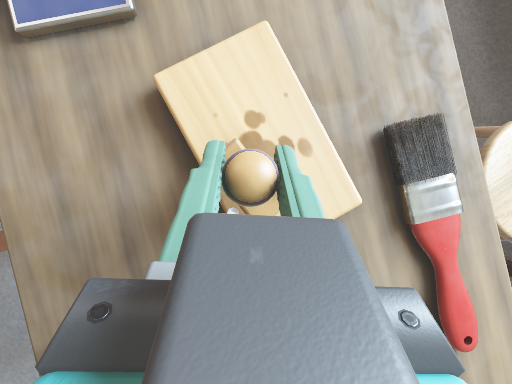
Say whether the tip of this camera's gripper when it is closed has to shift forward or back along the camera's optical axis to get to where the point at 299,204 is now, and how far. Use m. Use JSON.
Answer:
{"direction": "back", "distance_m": 0.057}

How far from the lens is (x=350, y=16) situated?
0.251 m

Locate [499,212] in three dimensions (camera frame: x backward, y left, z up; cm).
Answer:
(-55.1, -50.9, -4.3)

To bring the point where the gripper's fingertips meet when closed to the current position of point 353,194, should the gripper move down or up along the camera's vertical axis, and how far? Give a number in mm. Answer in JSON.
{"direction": "down", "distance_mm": 26}

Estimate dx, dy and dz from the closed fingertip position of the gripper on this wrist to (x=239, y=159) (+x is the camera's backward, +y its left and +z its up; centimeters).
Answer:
(3.6, 0.4, -0.7)

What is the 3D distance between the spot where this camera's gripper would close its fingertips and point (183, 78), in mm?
103

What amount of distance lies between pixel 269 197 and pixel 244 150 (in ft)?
0.090

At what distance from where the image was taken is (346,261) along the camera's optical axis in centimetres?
4.3

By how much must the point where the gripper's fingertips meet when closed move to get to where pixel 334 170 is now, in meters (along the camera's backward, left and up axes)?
(-0.059, -0.071, -0.005)

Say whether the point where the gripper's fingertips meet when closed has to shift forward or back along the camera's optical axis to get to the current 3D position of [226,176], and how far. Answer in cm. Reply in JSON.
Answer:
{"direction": "back", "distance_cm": 3.5}

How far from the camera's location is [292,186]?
0.403ft

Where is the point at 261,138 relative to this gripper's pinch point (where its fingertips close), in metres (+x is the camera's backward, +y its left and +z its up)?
(-0.055, -0.009, 0.021)

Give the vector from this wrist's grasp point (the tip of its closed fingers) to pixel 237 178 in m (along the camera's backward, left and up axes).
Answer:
(0.038, 0.005, -0.017)

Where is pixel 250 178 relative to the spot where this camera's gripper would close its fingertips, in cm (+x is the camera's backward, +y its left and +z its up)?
(4.0, -0.1, -1.7)

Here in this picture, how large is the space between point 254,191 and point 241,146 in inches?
2.62

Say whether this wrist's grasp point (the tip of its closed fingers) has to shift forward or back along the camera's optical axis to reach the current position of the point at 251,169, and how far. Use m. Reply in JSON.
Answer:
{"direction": "back", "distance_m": 0.039}

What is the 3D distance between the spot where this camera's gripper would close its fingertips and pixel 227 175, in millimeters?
40

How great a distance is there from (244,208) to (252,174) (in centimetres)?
6.4

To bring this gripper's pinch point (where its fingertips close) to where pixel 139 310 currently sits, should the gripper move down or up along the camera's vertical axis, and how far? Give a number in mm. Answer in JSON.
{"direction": "down", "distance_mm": 49}

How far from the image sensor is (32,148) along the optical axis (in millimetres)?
230
